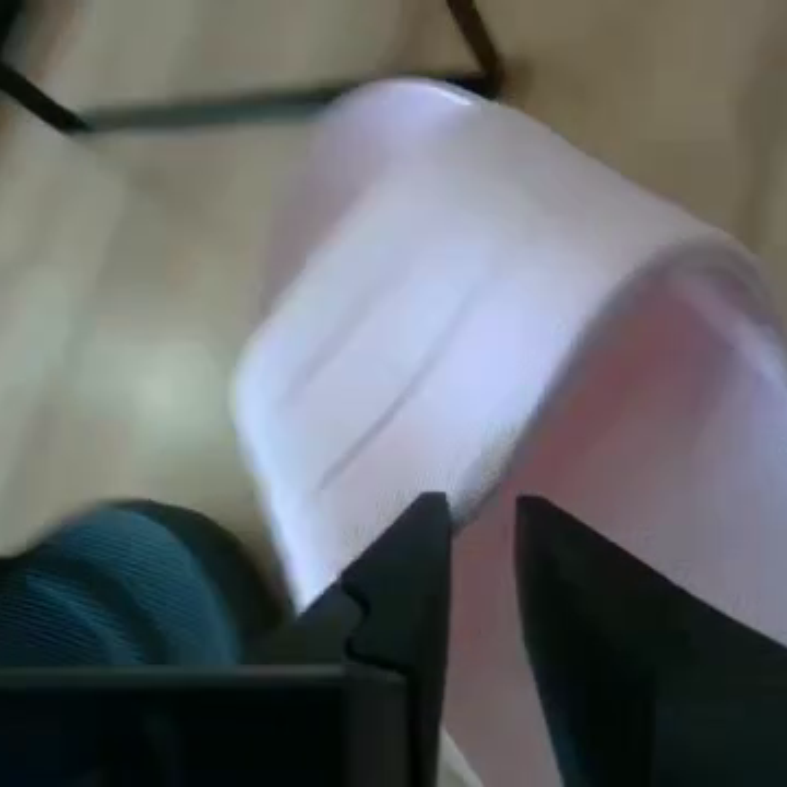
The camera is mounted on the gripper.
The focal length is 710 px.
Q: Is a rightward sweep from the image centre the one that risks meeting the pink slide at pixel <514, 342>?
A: yes
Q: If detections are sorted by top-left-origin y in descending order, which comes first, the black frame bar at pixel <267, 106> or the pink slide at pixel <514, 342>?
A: the pink slide
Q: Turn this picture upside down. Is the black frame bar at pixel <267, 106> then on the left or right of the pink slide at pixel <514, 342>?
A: right
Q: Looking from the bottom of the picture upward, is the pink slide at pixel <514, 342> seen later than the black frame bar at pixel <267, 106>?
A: no
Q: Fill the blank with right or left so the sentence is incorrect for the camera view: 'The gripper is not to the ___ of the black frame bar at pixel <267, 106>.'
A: right
